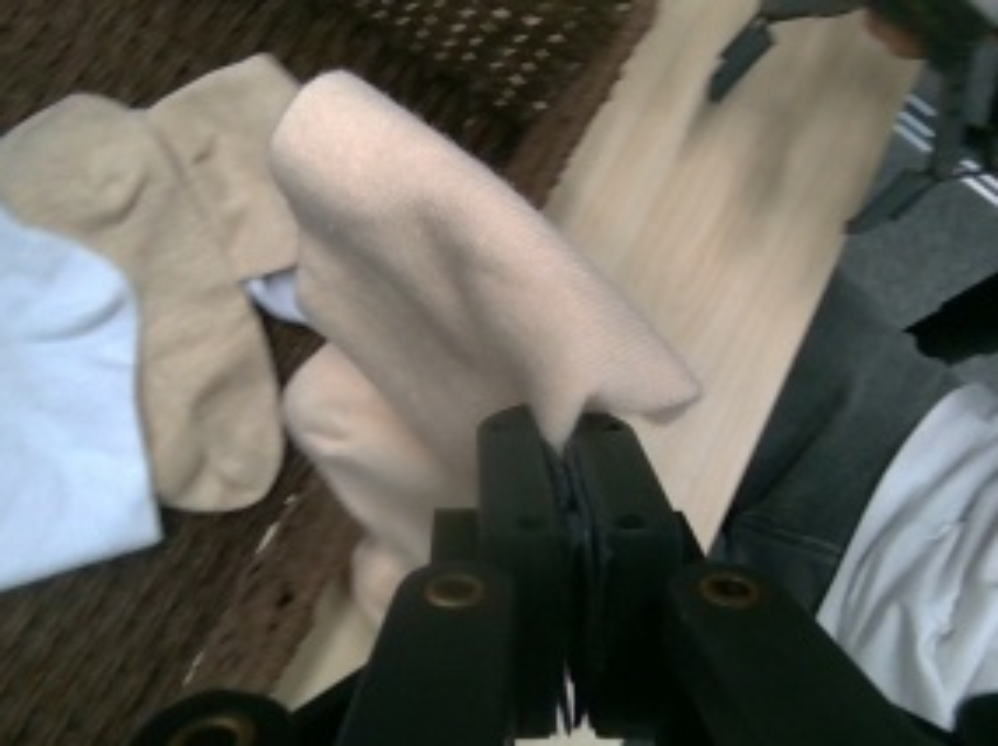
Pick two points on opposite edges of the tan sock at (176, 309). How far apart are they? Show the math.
True size ≈ 15.6 cm
Endpoints: (132, 108), (221, 508)
Size in pixels = √((221 − 132)² + (508 − 108)²) = 410 px
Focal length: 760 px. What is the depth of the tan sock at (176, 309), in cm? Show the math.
Depth = focal length × true size / size in pixels = 760 × 15.6 / 410 = 28.9 cm
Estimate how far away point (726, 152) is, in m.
0.400
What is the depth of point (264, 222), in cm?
30.4
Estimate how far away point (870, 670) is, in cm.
41.5
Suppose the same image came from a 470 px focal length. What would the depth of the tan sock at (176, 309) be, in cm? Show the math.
Depth = focal length × true size / size in pixels = 470 × 15.6 / 410 = 17.9 cm
